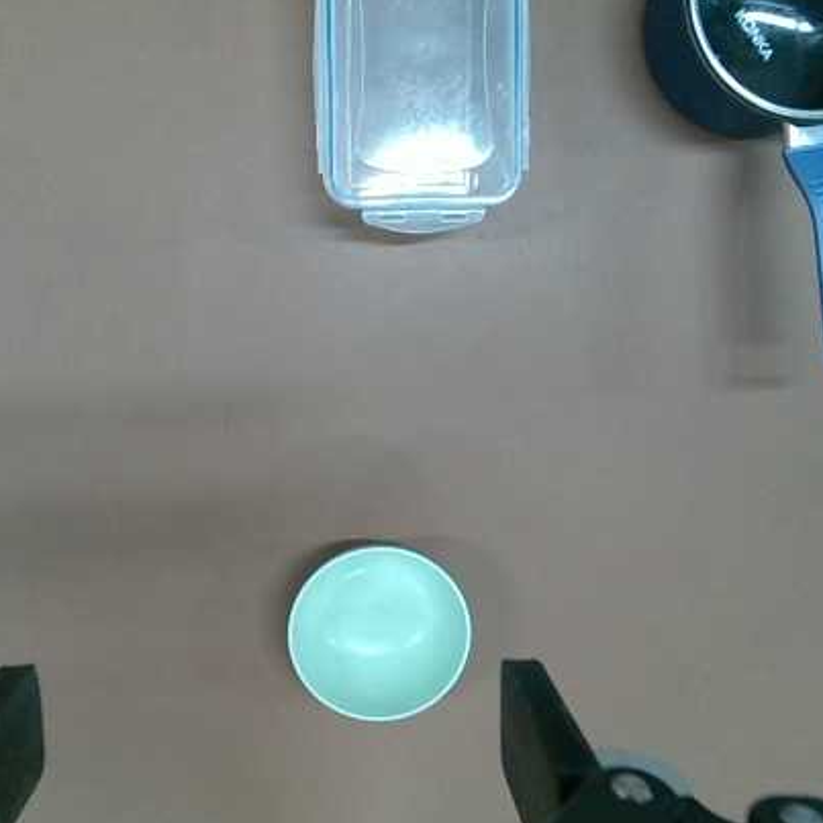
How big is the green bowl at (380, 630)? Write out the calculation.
Physical size: about 13.5 cm
Edge pixels: (317, 696), (442, 571)
Size in pixels = sqrt((442 - 317)^2 + (696 - 571)^2) = 177 px
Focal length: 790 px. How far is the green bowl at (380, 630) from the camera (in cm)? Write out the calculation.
Distance = focal length * physical size / size in pixels = 790 * 13.5 / 177 = 60.3 cm
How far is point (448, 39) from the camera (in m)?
0.526
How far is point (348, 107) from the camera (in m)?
0.525
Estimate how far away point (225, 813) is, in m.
0.651
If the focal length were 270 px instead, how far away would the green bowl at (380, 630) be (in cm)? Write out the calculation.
Distance = focal length * physical size / size in pixels = 270 * 13.5 / 177 = 20.6 cm
